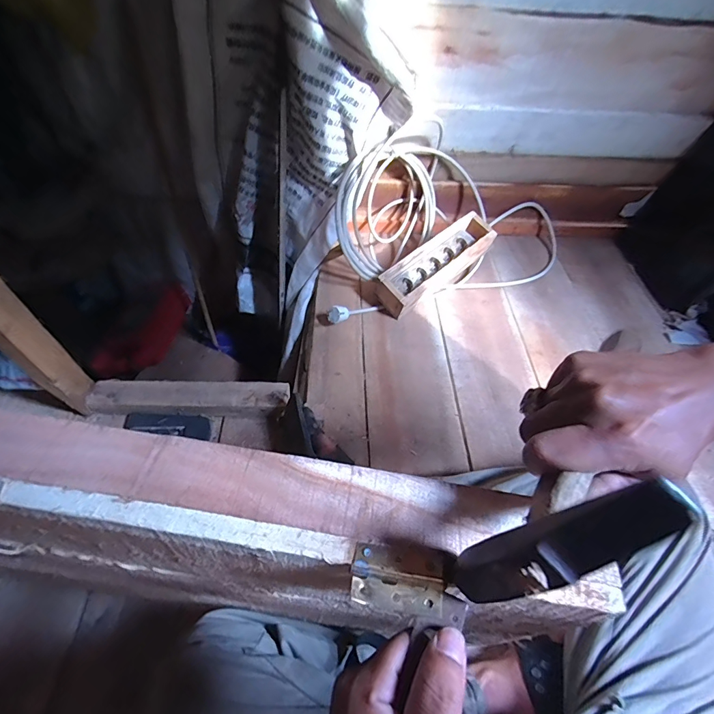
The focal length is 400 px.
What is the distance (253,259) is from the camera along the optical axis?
1.039 m

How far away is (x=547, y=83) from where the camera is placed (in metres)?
0.806

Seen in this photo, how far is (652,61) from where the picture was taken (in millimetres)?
764

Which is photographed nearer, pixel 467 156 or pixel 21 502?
pixel 21 502

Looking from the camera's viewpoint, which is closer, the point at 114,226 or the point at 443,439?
the point at 443,439

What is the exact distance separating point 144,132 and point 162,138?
0.126 feet

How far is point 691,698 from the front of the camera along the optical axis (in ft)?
1.280

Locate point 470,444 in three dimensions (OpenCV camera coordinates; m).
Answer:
(0.206, 0.159, 0.722)

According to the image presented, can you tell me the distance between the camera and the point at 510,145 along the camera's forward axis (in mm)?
915

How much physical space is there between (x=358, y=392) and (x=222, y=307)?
1.973ft

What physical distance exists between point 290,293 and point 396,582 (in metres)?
0.872

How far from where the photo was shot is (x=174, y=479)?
25.2cm

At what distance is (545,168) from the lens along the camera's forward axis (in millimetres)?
939

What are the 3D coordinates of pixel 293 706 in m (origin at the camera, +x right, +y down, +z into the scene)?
(-0.058, 0.317, 0.361)

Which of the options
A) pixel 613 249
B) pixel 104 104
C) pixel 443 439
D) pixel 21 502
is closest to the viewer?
pixel 21 502

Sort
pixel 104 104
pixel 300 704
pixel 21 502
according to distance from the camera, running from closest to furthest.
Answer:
pixel 21 502
pixel 300 704
pixel 104 104

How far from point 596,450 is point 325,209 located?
2.779 feet

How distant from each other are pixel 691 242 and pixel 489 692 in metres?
1.180

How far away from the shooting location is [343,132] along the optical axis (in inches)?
32.83

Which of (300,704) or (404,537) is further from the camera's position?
(300,704)

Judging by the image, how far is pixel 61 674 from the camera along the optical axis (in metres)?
0.511

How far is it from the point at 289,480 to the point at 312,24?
2.653ft

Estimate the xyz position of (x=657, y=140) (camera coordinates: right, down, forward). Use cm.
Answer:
(64.2, -46.3, 85.2)
